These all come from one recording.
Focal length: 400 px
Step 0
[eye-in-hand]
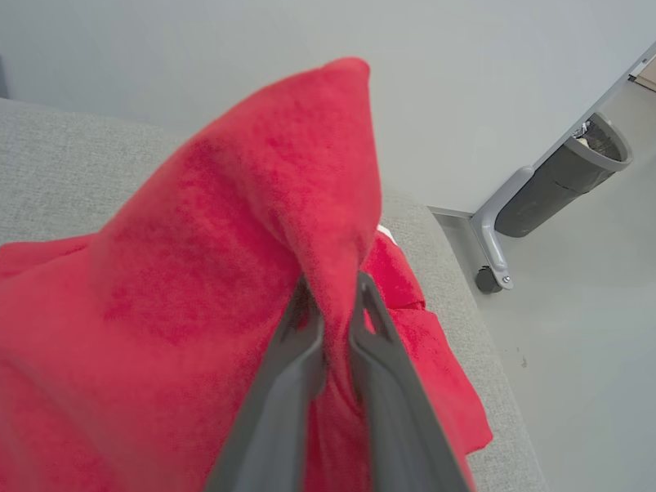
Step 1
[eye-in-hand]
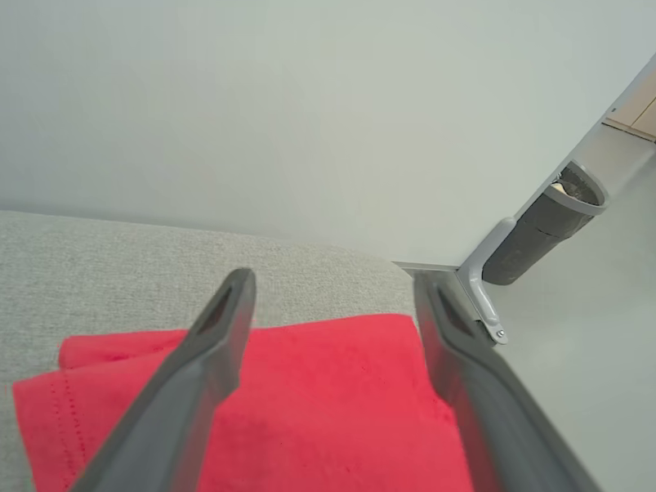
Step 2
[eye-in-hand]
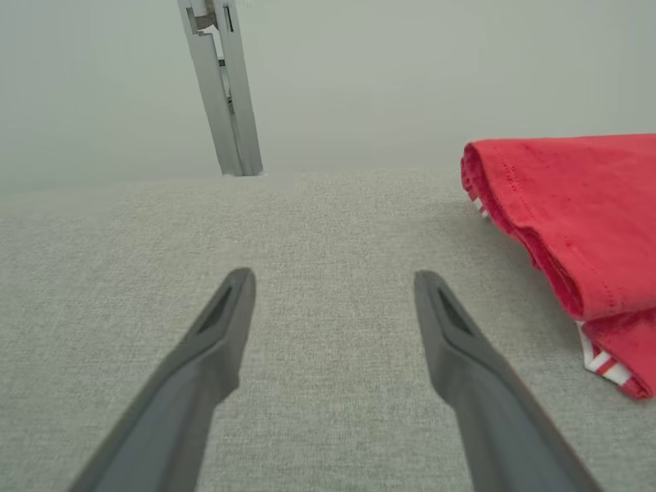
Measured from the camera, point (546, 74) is 639 mm away.
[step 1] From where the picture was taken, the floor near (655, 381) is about 1150 mm away.
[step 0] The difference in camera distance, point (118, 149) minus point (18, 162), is 45 mm.
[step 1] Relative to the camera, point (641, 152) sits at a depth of 2822 mm.
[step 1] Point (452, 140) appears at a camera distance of 655 mm.
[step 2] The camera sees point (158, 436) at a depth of 62 mm.
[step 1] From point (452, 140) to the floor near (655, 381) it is 1052 mm.
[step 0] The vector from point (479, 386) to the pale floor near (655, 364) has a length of 1186 mm.
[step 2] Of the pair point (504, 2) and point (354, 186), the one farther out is point (504, 2).
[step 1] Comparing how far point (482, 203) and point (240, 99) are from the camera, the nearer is point (240, 99).
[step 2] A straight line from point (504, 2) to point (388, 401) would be 622 mm long.
